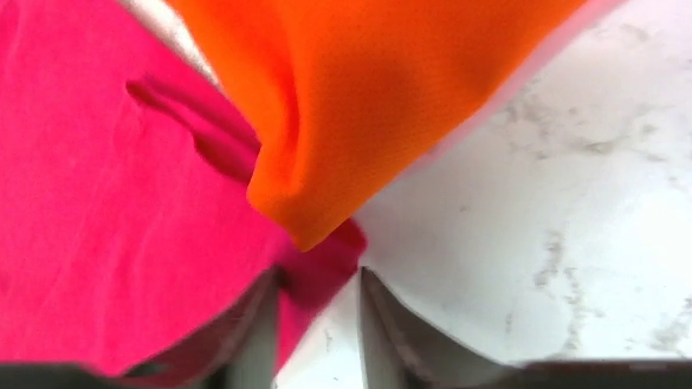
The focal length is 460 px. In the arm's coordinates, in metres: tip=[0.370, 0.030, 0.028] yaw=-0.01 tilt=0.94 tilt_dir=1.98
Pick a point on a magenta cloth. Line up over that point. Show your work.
Magenta cloth: at (107, 234)
Where the gripper would land: (336, 277)
Gap right in the image ≈ -0.116 m
Gap up in the image ≈ 0.012 m
Image right, in the arm's axes = (cos(yaw), sin(yaw)) = (cos(-0.01), sin(-0.01)) = (1.000, -0.010)
Image up, in the arm's axes = (-sin(yaw), cos(yaw)) = (0.010, 1.000)
Move = gap right × image right + gap up × image up = -0.116 × (1.000, -0.010) + 0.012 × (0.010, 1.000) = (-0.116, 0.013) m
Goal = tip + move = (0.370, 0.030) + (-0.116, 0.013) = (0.254, 0.043) m
Distance to move = √((-0.116)² + 0.013²) = 0.117 m
Lined up before moving (within 0.02 m)? 0.117 ≥ 0.02, so no
